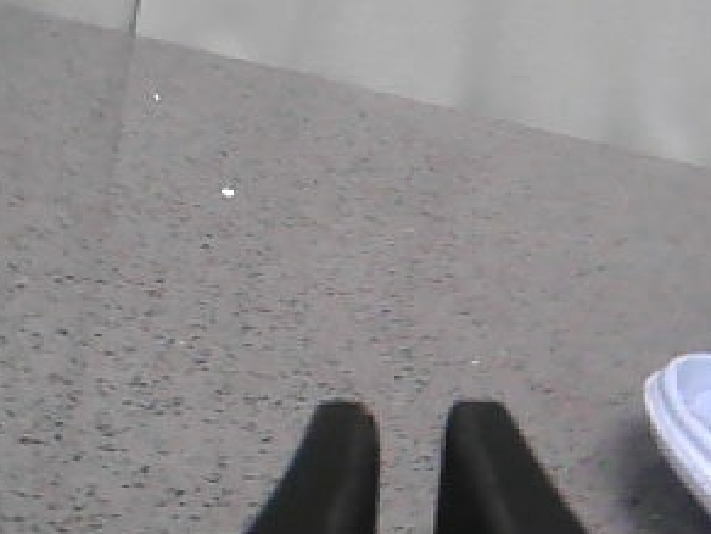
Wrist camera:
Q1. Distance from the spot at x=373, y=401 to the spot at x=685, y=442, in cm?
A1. 8.8 cm

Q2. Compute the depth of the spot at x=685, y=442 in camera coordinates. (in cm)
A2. 30.2 cm

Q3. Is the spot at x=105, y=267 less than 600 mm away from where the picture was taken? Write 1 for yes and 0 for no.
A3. 1

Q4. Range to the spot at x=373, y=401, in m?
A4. 0.344 m

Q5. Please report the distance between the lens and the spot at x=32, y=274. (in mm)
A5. 369 mm

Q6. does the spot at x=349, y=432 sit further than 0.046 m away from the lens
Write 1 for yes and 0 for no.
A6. 1

